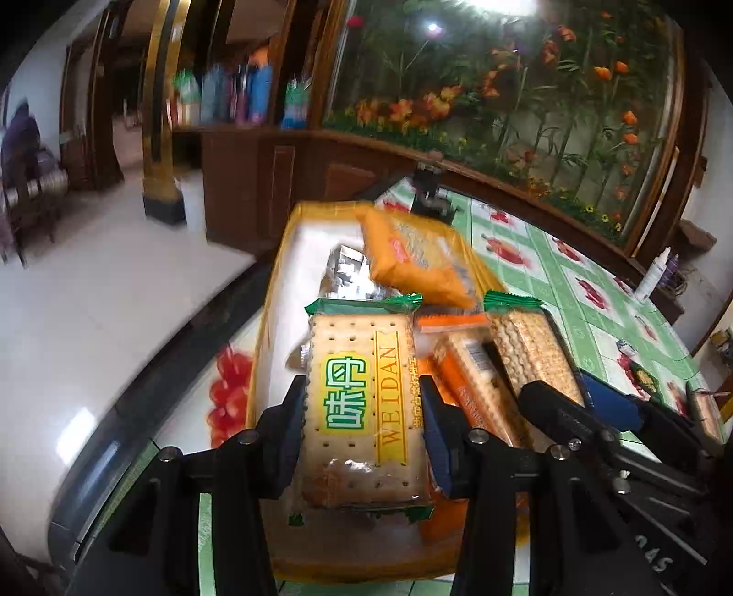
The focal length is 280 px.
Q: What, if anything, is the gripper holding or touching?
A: The gripper is holding a wrapped pack of crackers.
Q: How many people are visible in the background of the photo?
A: One person
Q: depth from camera for the yellow tray located at (275,284)
A: 7.1 in
Q: How far is the yellow-labelled WEIDAN cracker pack located at (362,390) from the yellow tray located at (275,284)?
A: 4.2 in
Q: what is distance of the yellow-labelled WEIDAN cracker pack located at (362,390) to the camera
A: 4.2 in
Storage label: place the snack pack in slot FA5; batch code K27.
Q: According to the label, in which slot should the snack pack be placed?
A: The snack pack should be placed in slot FA5.
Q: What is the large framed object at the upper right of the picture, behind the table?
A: It is a large decorative panel showing green plants and orange flowers.
